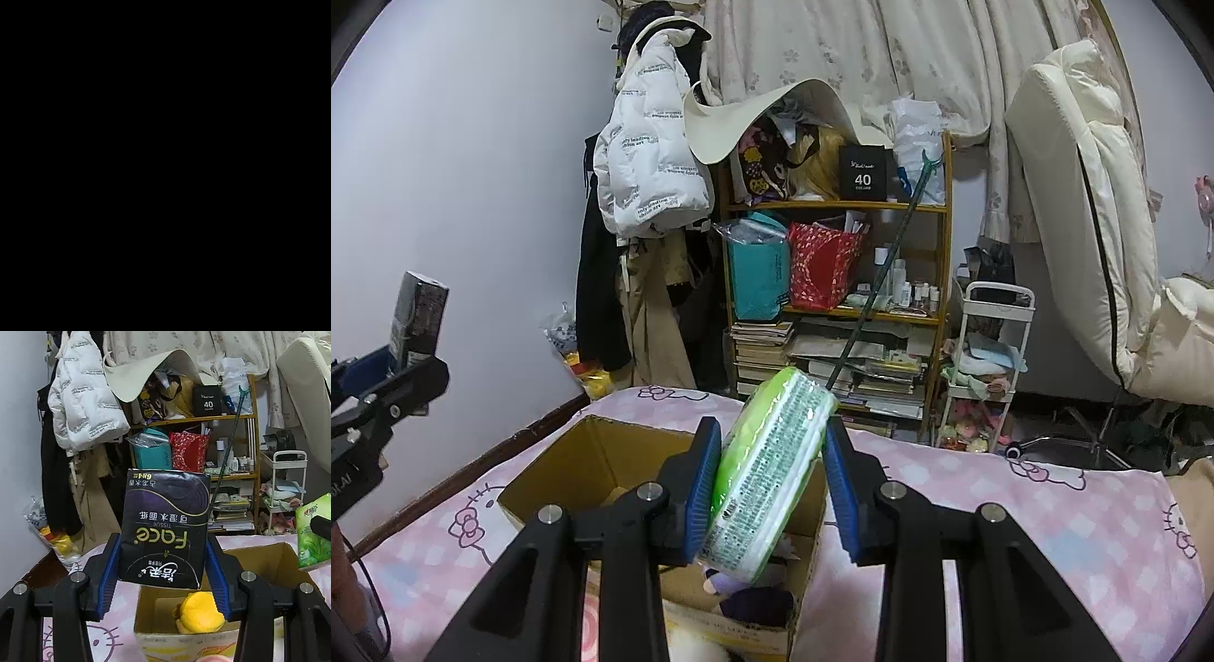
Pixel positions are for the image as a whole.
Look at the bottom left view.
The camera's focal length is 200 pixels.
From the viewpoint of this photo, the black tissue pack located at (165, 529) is 10.1 cm away.
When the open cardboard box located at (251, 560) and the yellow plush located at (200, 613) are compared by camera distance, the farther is the open cardboard box.
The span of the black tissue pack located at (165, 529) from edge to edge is 4.5 cm.
